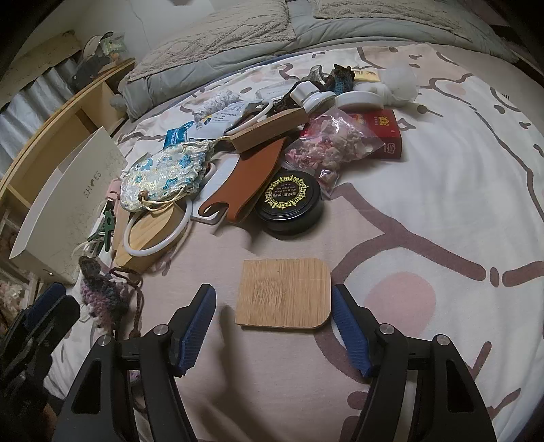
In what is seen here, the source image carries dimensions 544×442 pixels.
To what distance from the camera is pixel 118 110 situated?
0.67 meters

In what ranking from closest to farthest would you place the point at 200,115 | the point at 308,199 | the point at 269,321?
the point at 269,321
the point at 308,199
the point at 200,115

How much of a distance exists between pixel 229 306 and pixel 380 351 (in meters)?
0.09

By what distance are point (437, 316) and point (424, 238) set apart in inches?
1.90

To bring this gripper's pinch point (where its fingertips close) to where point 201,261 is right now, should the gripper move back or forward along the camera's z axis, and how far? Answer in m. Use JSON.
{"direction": "forward", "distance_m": 0.023}

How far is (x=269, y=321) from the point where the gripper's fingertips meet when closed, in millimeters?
23

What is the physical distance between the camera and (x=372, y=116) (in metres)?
0.15

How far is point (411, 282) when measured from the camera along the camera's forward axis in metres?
0.10

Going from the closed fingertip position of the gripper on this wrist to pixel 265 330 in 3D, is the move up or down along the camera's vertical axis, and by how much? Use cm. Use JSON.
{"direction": "down", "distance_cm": 1.9}

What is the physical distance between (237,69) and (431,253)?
0.75m

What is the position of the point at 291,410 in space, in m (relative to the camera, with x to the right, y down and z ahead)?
(0.010, 0.093, 0.082)

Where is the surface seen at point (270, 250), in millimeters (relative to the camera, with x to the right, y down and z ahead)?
(-2, 11, 139)

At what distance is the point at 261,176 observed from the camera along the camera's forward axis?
0.15m

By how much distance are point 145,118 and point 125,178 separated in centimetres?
62.3

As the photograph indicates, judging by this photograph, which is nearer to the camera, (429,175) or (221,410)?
(221,410)

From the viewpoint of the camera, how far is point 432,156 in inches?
5.22

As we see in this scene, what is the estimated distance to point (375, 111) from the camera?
0.504ft

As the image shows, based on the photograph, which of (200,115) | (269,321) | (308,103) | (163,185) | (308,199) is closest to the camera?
(269,321)

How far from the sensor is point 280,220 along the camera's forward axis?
132 mm

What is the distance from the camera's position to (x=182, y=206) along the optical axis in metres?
0.18

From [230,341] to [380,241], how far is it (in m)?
0.11

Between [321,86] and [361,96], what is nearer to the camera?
[361,96]

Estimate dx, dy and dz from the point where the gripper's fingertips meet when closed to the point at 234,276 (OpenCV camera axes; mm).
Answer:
(-27, -8, 8)

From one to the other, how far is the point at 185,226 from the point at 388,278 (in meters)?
0.16

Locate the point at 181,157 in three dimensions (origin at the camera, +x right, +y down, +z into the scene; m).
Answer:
(-0.105, -0.087, 0.211)

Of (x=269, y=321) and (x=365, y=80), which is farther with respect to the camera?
(x=365, y=80)

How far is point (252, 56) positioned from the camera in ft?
1.70
